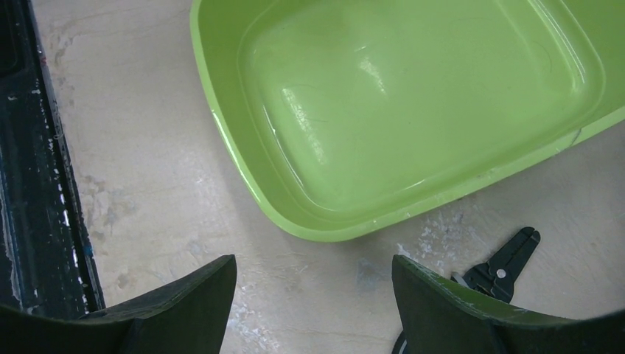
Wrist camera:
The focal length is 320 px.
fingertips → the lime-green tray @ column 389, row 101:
22.5 cm
